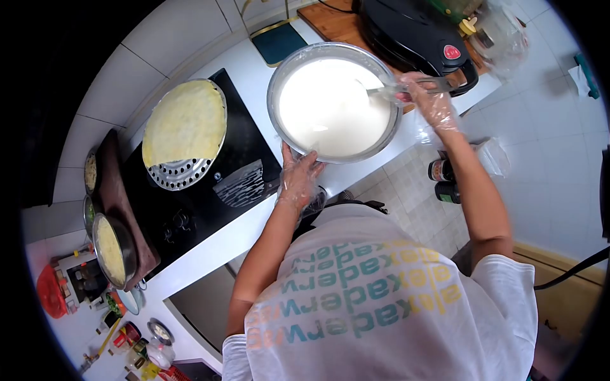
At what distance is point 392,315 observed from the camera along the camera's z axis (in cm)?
14.7

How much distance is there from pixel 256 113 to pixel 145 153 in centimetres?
34.9

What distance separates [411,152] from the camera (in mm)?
1303

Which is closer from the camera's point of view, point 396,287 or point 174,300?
point 396,287

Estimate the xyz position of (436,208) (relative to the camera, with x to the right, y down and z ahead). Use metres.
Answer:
(0.970, 0.118, 1.407)

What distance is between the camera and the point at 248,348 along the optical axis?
0.485 feet

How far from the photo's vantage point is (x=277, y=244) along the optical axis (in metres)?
0.31

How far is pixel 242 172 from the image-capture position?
0.48 m

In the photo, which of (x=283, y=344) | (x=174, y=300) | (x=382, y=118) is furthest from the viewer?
(x=174, y=300)

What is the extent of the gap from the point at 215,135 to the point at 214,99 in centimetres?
9.2

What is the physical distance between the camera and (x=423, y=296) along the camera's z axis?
148 millimetres

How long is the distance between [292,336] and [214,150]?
38.6 centimetres

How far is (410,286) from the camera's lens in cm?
15.9

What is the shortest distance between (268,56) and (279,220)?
489 millimetres

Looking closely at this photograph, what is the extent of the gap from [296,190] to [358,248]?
0.16 meters

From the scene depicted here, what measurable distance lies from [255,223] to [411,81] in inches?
18.33

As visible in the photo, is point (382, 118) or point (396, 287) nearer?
point (396, 287)

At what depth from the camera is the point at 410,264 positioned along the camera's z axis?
0.18 m

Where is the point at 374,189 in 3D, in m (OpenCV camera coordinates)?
(0.372, -0.036, 1.290)

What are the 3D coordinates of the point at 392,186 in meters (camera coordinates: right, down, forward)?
(0.504, -0.052, 1.284)

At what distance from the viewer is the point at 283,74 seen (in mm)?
367

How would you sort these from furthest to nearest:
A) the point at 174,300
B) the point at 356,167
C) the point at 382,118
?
the point at 174,300, the point at 356,167, the point at 382,118

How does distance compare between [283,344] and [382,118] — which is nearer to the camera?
[283,344]
